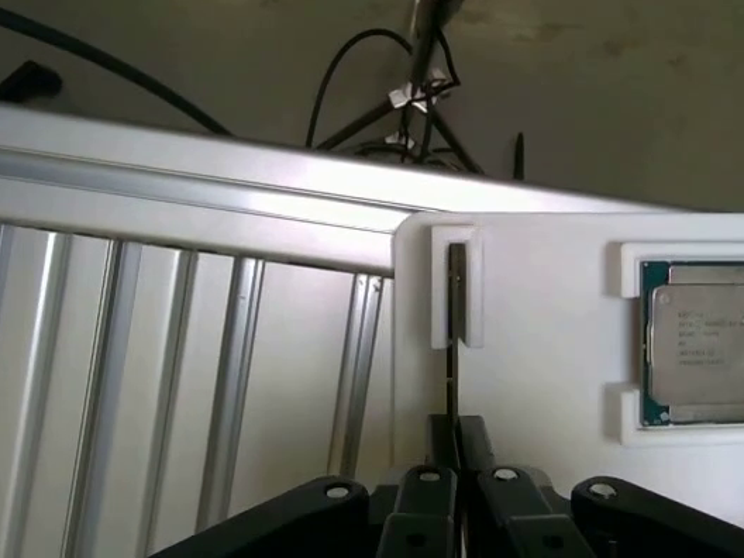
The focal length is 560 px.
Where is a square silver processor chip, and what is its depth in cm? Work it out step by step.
Location: (713, 331)
Edges: (713, 283), (713, 412)
Span in pixels = 412 - 283 = 129 px
True span ≈ 4.0 cm
Depth = focal length · true span / span in pixels = 560 · 4.0 / 129 = 17.4 cm
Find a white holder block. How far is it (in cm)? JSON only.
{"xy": [634, 434], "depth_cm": 17.4}
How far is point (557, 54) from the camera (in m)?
1.10
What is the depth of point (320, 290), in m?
0.19
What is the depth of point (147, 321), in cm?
18.0
